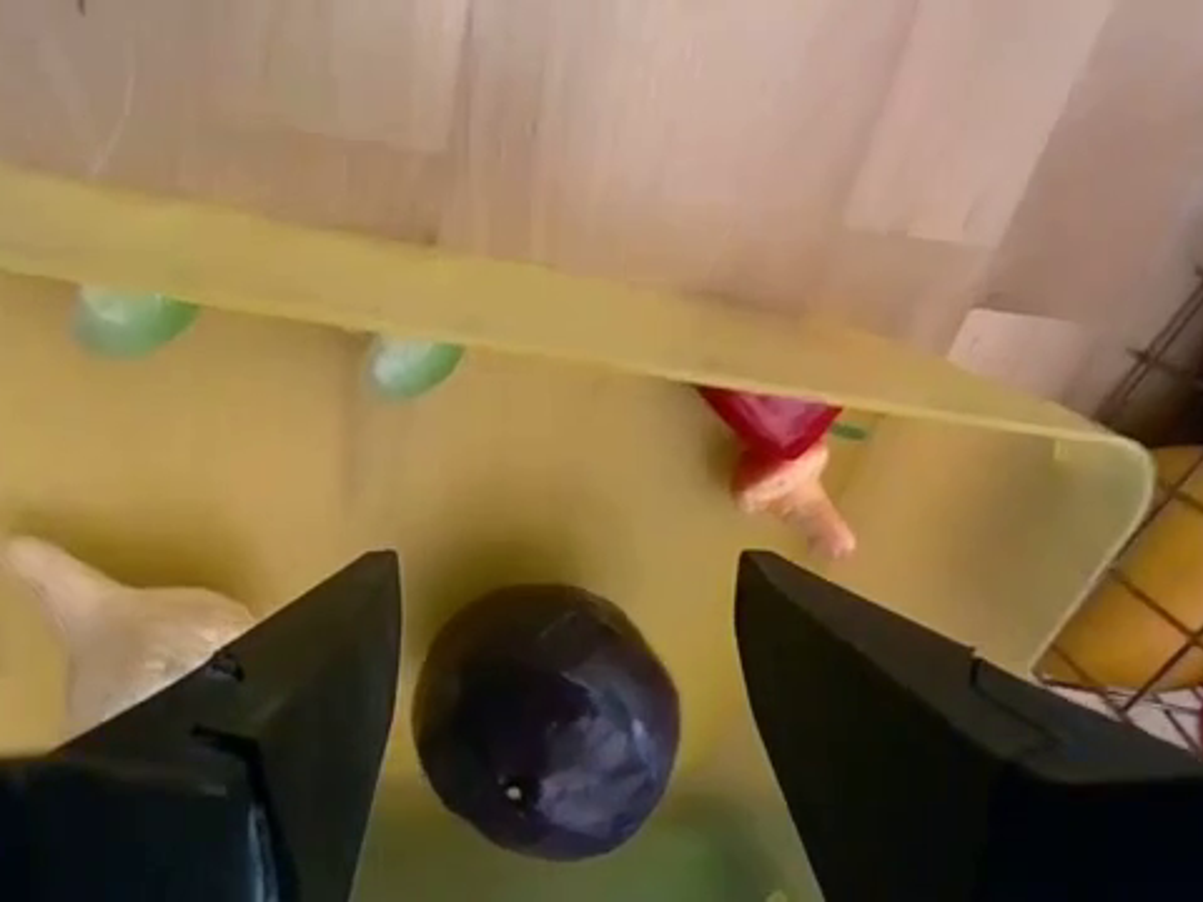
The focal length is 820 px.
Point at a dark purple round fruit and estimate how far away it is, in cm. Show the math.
Pixel: (547, 697)
Edge pixels: (419, 677), (671, 761)
Size in the image = √((671 - 419)² + (761 - 677)²) = 266 px
Real size ≈ 7.2 cm
Distance = focal length × real size / size in the image = 820 × 7.2 / 266 = 22.2 cm
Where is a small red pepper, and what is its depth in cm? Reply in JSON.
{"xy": [783, 424], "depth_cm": 19.4}
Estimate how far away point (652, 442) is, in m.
0.218
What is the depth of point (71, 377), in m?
0.179
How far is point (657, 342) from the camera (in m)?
0.148
